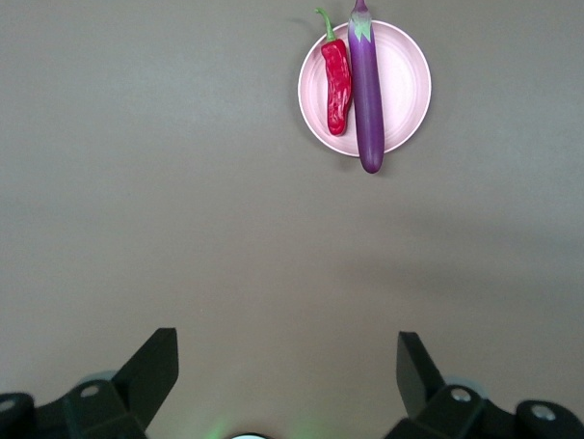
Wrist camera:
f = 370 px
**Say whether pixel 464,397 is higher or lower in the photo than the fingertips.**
lower

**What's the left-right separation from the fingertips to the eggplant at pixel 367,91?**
right 8.9 cm

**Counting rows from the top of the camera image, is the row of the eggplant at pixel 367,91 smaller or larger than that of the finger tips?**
smaller

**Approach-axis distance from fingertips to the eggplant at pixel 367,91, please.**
38.1 cm

